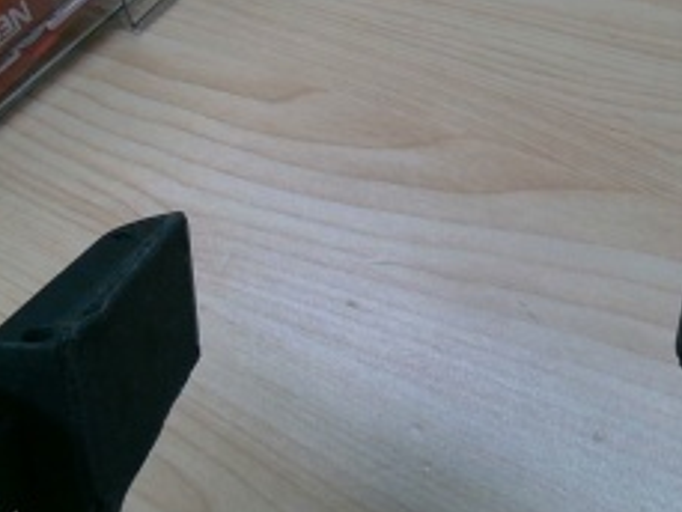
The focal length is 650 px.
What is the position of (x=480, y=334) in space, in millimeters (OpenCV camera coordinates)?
(36, 20, 166)

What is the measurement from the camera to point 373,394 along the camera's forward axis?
0.159 m

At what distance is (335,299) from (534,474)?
0.217ft

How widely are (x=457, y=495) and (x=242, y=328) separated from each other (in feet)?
0.222

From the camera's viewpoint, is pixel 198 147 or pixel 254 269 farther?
pixel 198 147

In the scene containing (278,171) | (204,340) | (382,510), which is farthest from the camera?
(278,171)

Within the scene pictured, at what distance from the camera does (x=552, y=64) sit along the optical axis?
8.82 inches

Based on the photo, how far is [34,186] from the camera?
207 millimetres

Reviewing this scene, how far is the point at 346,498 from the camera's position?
5.74 inches

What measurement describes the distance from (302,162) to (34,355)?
146mm

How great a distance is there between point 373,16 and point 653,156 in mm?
117

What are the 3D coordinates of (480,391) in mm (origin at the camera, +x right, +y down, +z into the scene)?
(34, 33, 157)

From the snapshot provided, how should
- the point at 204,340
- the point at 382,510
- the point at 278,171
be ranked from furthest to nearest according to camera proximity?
the point at 278,171 > the point at 204,340 > the point at 382,510

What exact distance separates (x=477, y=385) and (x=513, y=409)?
0.40 inches

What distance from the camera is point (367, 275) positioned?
0.179 metres

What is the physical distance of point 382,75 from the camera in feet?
0.743

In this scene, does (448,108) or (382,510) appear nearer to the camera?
(382,510)

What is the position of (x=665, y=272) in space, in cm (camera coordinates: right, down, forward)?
(8.9, 0.5, 17.2)

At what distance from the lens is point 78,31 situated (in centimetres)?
23.7

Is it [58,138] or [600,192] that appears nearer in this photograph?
[600,192]

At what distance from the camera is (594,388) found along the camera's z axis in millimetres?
155

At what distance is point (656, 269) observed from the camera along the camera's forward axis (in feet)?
0.566

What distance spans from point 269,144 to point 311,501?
0.112 meters
